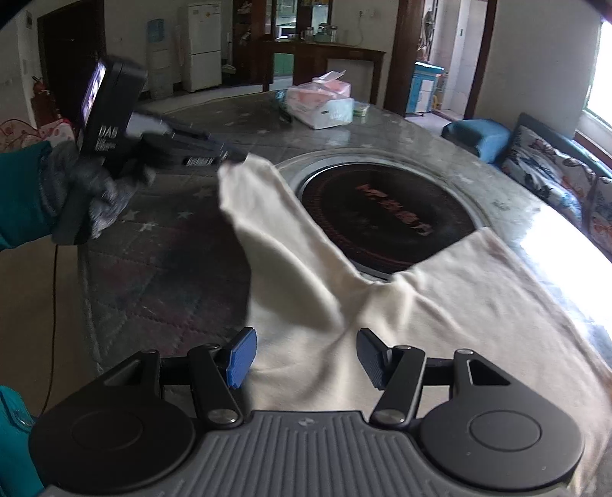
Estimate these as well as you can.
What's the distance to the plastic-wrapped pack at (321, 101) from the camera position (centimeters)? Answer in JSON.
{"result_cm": 47.0}
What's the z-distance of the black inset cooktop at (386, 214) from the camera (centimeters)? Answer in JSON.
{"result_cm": 32.6}
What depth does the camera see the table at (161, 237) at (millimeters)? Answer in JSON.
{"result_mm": 271}
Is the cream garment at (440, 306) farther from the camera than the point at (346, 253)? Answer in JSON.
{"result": false}
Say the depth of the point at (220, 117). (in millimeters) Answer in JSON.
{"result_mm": 547}
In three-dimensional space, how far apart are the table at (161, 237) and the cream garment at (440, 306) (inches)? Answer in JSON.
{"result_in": 11.0}
